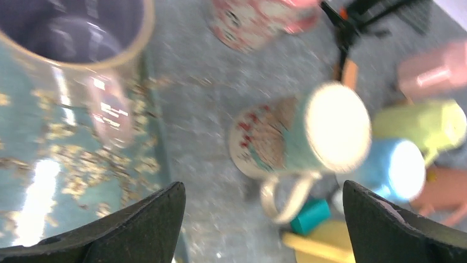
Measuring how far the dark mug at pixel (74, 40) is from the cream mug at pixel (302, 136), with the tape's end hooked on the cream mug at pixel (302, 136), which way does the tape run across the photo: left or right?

Left.

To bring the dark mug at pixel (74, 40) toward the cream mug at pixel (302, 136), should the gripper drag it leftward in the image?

No.

